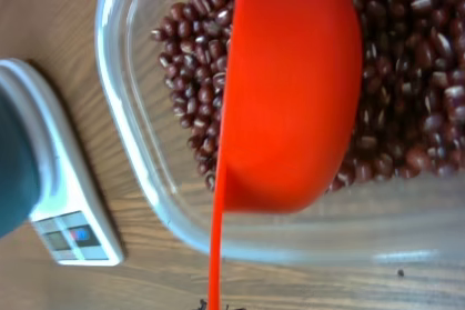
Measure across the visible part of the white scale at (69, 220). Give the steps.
Actual size ≈ 21.3 cm
Edge pixels: (1, 60), (90, 265)
Apparent size = sqrt((90 - 1)^2 + (265 - 60)^2) = 223 px
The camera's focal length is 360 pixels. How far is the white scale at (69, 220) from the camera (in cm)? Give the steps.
Depth = focal length * actual size / apparent size = 360 * 21.3 / 223 = 34.4 cm
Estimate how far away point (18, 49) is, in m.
0.362
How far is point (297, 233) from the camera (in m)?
0.208
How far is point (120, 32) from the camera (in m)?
0.139
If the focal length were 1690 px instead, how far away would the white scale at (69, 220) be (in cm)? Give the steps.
Depth = focal length * actual size / apparent size = 1690 * 21.3 / 223 = 161.4 cm
